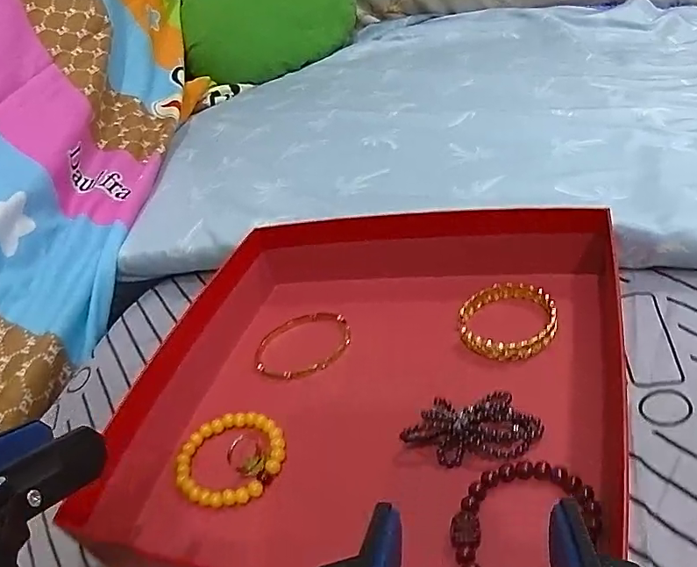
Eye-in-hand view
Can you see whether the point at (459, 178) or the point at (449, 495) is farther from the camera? point at (459, 178)
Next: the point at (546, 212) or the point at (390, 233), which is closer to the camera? point at (546, 212)
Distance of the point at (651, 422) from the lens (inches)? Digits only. 8.4
